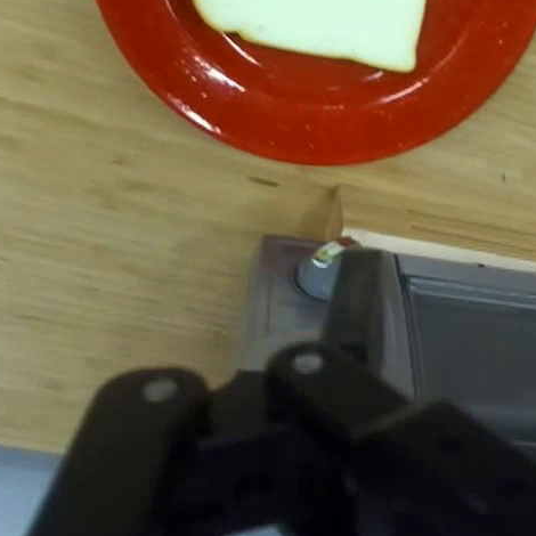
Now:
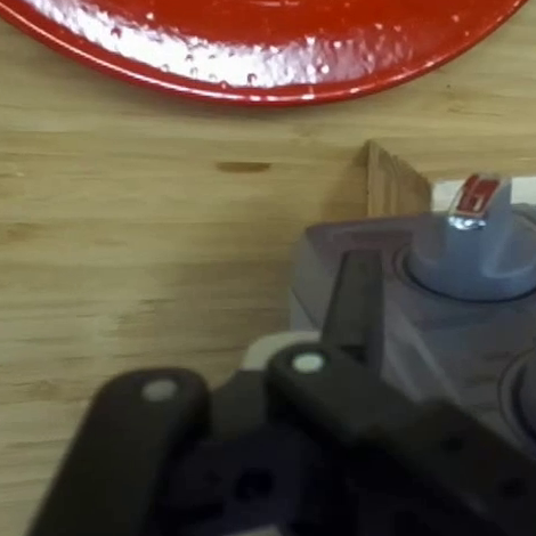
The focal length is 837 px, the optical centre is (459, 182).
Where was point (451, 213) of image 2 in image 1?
[324, 251]
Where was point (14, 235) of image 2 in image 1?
[135, 187]
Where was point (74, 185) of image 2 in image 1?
[171, 170]
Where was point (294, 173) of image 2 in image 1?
[291, 192]
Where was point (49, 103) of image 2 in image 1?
[168, 127]
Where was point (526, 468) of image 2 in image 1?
on the gripper
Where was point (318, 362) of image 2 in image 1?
on the gripper
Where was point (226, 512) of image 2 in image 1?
on the gripper
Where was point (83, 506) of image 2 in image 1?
on the gripper
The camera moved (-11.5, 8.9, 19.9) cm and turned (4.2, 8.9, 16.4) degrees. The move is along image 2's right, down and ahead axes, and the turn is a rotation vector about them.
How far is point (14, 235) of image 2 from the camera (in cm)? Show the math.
Same point in image 1: (135, 187)
Lens distortion: small
With the camera's turn undone = (135, 187) rotated by (-4.2, -8.9, -16.4) degrees = (-1, 369)
Parallax in y = 369 - 235 = 134 px
Pixels from centre = 369 - 182 = 187 px
Depth = (focal length * move down - pixels from centre * move ahead) / parallax = (837 * 8.9 - 187 * 19.9) / 134 = (7449.3 - 3721.3) / 134 = 3728 / 134 = 27.8 cm
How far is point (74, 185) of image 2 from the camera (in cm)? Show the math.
Same point in image 1: (171, 170)
Lens distortion: small
With the camera's turn undone = (171, 170) rotated by (-4.2, -8.9, -16.4) degrees = (34, 339)
Parallax in y = 339 - 185 = 154 px
Pixels from centre = 339 - 182 = 157 px
Depth = (focal length * move down - pixels from centre * move ahead) / parallax = (837 * 8.9 - 157 * 19.9) / 154 = (7449.3 - 3124.3) / 154 = 4325 / 154 = 28.1 cm
